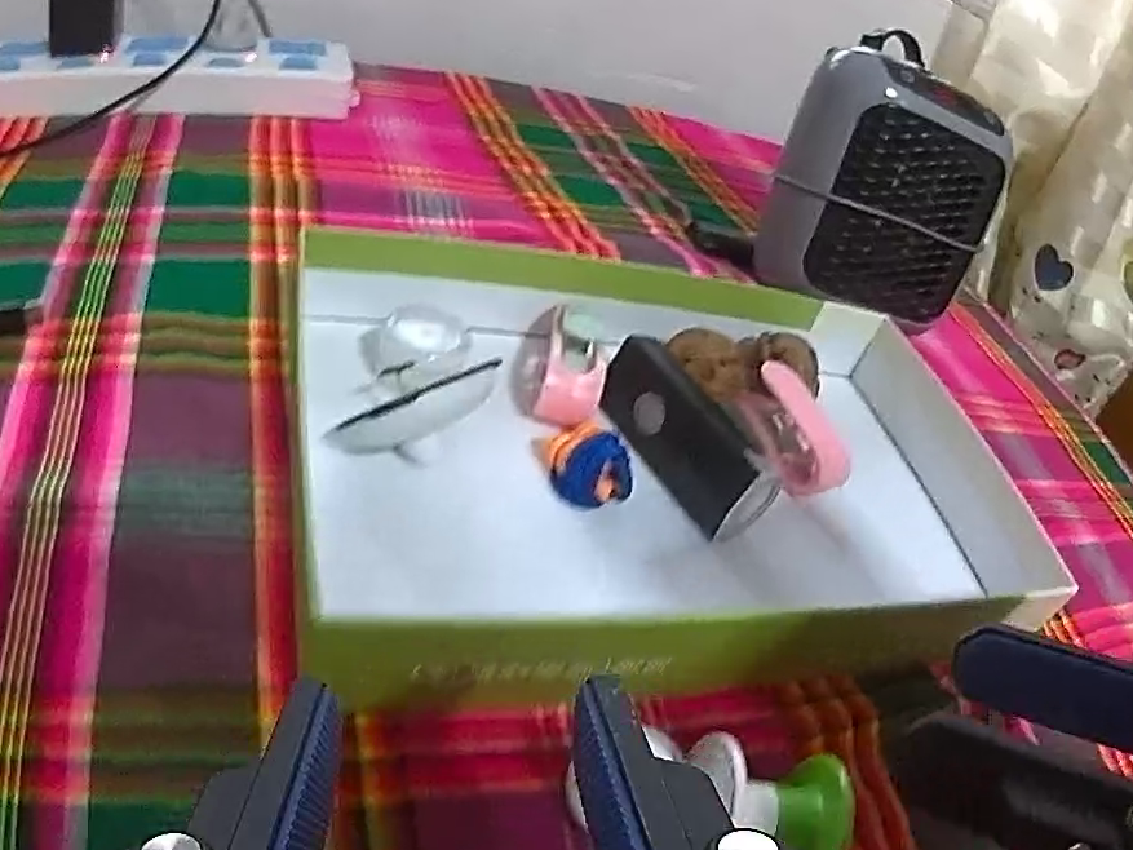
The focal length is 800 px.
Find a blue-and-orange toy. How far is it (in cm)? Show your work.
Pixel: (585, 466)
Opposite edges: (548, 480), (628, 454)
Apparent span = √((628 - 548)² + (480 - 454)²) = 84 px
Physical span ≈ 2.4 cm
Distance from the camera = focal length · physical span / apparent span = 800 · 2.4 / 84 = 22.9 cm
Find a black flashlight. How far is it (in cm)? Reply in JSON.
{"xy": [682, 441], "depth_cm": 22.8}
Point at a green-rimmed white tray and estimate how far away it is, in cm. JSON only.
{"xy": [908, 395], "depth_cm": 28.3}
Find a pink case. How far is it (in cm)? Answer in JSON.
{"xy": [805, 428], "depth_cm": 24.2}
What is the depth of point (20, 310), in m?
0.223
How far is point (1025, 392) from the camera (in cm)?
37.8
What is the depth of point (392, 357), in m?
0.233
